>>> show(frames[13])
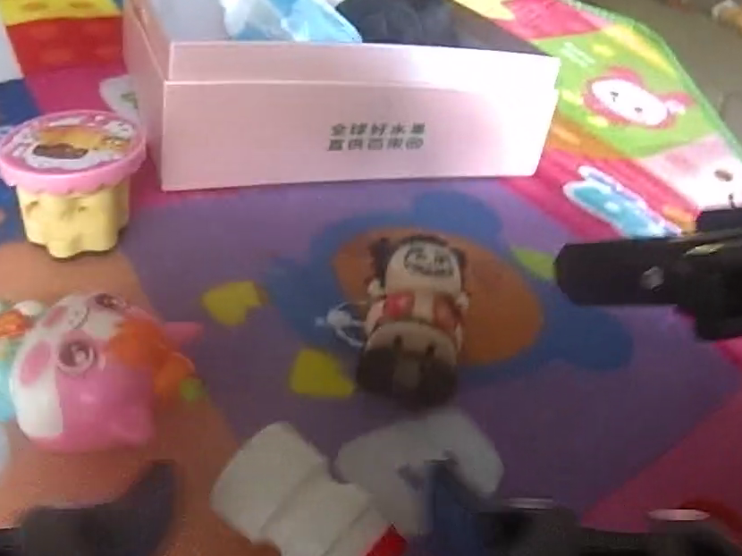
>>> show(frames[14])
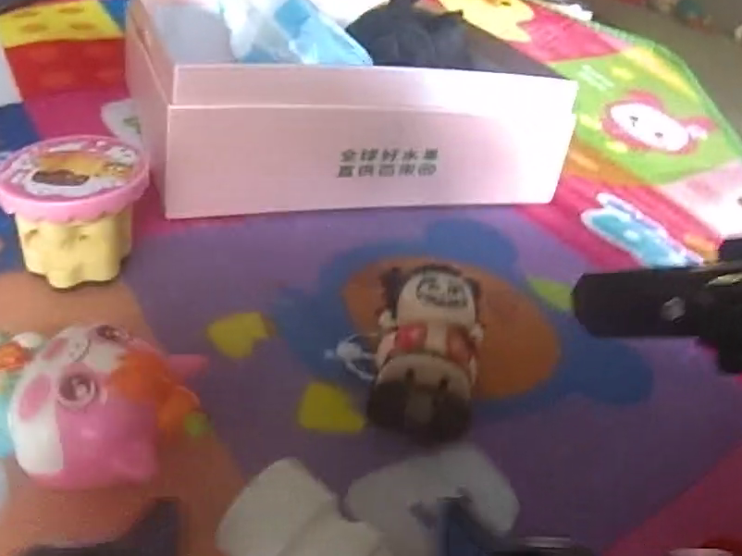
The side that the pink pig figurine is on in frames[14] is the left.
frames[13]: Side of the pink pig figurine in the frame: left.
